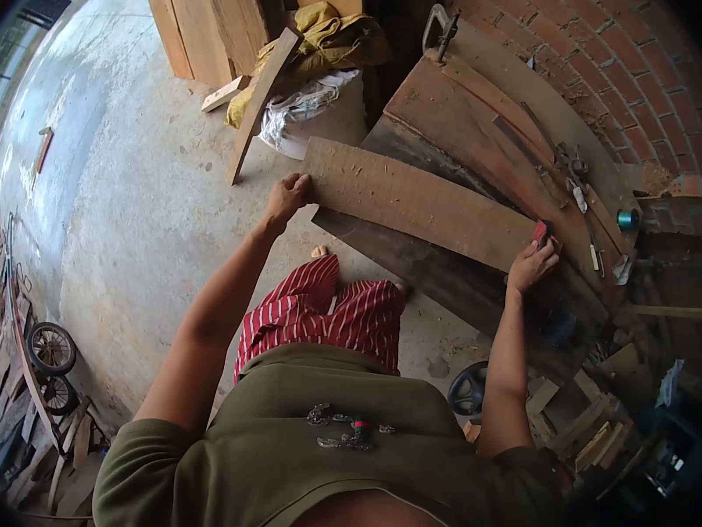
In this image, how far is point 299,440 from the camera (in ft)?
0.529

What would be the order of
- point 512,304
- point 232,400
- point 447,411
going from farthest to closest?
point 512,304 → point 447,411 → point 232,400

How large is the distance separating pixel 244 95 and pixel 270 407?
0.964 metres

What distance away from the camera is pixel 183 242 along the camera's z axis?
126.9 cm

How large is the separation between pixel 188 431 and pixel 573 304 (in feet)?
2.649

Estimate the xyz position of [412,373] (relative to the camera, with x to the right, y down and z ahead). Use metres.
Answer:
(0.343, 0.606, 1.377)

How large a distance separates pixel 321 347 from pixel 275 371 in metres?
0.180

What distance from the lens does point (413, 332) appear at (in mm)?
1327

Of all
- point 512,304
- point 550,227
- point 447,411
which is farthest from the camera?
point 550,227

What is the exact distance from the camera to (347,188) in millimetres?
499

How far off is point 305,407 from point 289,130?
890 millimetres

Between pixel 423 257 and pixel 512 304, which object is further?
pixel 423 257

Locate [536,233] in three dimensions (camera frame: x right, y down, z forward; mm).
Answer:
(392, -63, 470)

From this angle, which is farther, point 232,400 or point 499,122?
point 499,122

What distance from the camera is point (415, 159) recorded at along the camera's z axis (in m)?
0.513

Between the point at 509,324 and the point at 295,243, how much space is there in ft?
3.419

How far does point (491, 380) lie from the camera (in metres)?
0.359

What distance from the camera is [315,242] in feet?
4.162

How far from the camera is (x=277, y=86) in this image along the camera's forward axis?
684 mm

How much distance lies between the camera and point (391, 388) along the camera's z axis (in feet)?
0.711

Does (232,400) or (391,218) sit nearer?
(232,400)

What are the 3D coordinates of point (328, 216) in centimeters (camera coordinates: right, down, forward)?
(-4.5, -9.2, 52.0)

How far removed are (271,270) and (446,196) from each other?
98.5cm
